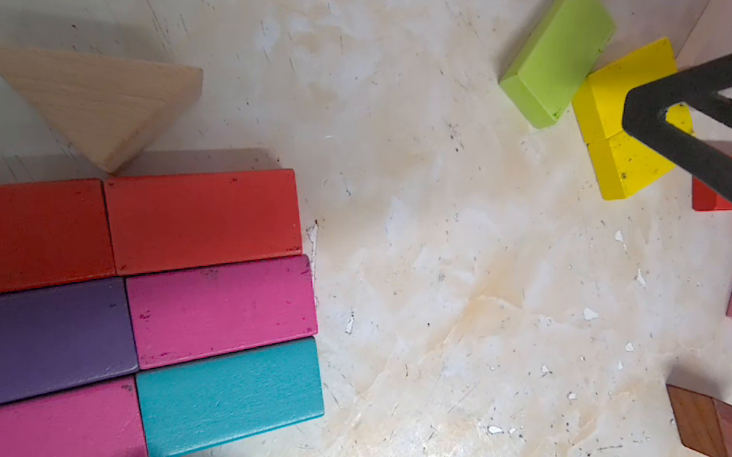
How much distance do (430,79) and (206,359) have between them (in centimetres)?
13.9

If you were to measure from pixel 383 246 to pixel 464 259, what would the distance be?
4.0cm

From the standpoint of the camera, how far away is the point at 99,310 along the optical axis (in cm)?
15.8

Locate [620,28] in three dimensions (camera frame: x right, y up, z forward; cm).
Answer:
(13.3, 9.7, 25.5)

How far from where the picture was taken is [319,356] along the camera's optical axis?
0.197 m

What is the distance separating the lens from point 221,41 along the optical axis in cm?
18.8

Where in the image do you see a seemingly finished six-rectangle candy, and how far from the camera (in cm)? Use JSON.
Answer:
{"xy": [98, 331], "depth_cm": 15.8}

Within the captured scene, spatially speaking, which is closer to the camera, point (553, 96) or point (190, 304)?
point (190, 304)

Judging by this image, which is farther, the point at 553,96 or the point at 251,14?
the point at 553,96

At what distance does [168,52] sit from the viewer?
0.182 meters

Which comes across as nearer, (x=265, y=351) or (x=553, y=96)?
(x=265, y=351)

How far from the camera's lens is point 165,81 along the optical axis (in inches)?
6.05

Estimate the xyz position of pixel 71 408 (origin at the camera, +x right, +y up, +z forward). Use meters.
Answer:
(-0.090, -0.053, 0.155)

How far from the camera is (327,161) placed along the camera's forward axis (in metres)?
0.200

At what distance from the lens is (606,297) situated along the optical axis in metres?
0.250

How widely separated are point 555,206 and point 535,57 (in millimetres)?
66

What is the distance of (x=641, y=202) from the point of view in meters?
0.259

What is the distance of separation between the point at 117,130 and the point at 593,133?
0.204 meters
